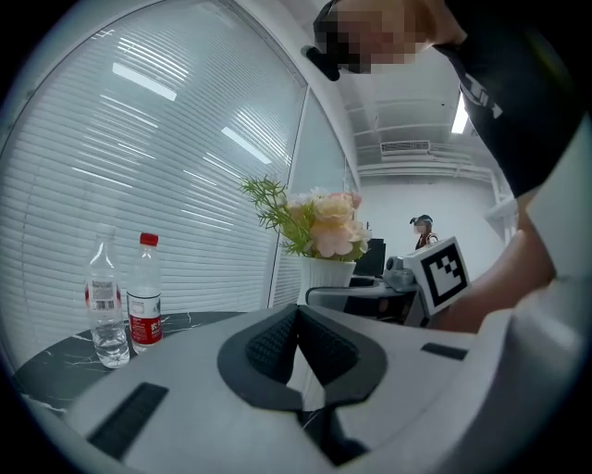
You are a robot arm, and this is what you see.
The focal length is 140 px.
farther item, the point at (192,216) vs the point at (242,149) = The point at (242,149)
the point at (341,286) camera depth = 0.155 metres
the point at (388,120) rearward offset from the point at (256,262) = 1.174 metres
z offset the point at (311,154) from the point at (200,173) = 0.569 metres
